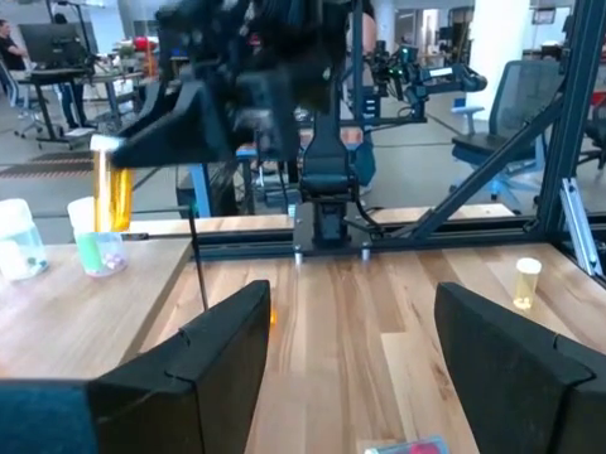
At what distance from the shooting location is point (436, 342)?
0.46 meters

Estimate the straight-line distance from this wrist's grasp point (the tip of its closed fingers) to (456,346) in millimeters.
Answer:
27

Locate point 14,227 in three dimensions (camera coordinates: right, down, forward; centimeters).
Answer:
(-23.9, 0.1, 34.9)

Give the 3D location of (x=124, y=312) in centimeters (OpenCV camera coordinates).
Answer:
(-13.1, 6.3, 30.6)

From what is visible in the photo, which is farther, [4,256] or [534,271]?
[534,271]

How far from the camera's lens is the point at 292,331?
503 millimetres

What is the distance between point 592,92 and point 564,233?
0.22 metres

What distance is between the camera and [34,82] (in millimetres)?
4746

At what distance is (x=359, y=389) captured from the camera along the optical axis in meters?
0.41

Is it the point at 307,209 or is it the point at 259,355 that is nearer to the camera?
the point at 259,355

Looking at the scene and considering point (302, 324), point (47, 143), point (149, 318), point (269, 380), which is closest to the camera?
point (149, 318)

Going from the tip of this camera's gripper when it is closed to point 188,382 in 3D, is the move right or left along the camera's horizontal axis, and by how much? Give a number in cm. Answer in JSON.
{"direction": "left", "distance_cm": 3.2}

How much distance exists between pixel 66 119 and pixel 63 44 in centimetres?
84.2

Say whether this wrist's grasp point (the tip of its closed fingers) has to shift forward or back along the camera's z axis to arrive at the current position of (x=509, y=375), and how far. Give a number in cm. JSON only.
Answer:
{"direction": "back", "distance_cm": 3.7}

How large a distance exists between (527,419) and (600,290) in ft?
1.95

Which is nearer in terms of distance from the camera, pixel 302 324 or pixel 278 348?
pixel 278 348

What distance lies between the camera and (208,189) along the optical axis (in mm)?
1780

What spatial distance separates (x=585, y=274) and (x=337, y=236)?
370 mm

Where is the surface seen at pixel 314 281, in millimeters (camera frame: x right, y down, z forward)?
(19, 81, 606)

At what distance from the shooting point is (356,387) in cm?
41.2

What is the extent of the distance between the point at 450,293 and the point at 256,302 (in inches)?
1.81

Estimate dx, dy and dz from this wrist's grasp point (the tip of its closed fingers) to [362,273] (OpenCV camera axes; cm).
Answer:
(7.6, 5.0, 51.2)

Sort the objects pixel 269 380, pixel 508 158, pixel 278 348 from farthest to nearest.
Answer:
1. pixel 508 158
2. pixel 278 348
3. pixel 269 380

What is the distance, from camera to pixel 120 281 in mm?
344

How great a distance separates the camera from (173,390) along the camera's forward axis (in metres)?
0.06

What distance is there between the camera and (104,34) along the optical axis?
4.90 meters

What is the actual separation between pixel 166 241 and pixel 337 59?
237mm
